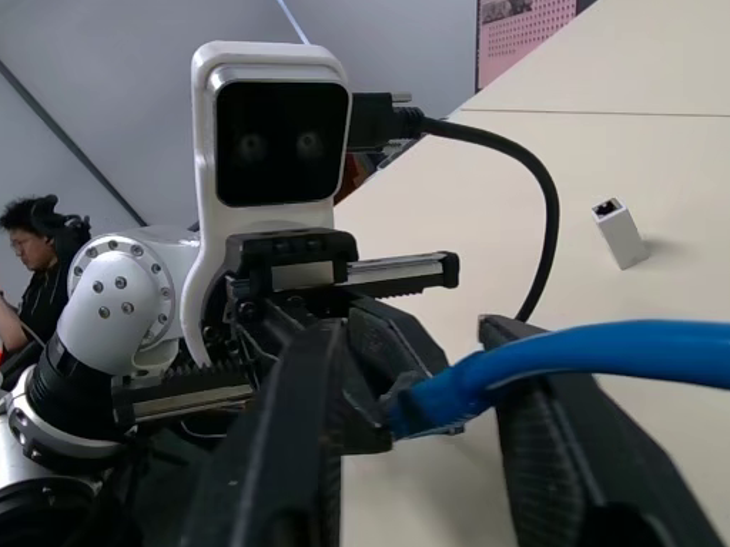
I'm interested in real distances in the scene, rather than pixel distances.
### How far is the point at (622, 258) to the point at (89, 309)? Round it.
around 27 cm

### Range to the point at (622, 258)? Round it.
around 30 cm

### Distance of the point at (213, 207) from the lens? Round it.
around 17 cm

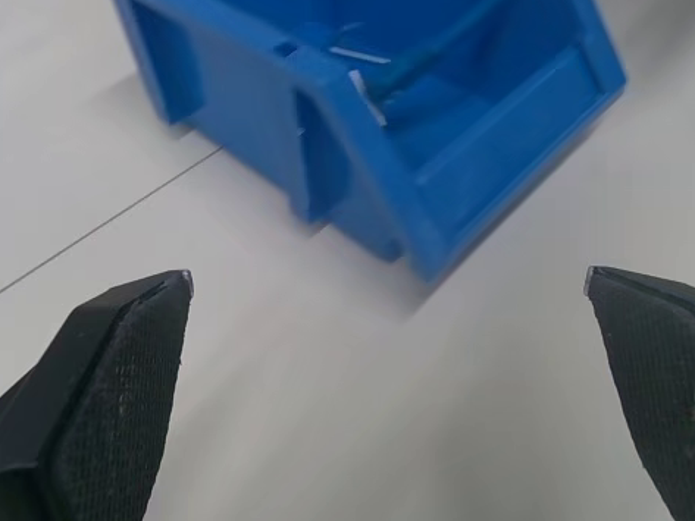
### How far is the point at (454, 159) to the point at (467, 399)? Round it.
around 8 cm

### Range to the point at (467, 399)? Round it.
around 18 cm

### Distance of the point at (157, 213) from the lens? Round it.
around 24 cm

